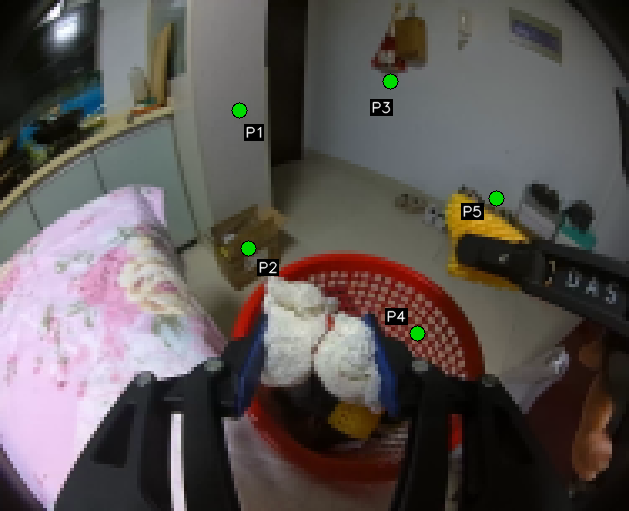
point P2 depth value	96.1 cm.
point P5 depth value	125.8 cm.
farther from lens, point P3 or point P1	Point P3.
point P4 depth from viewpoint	25.1 cm.
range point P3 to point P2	152.2 cm.
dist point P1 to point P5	160.3 cm.
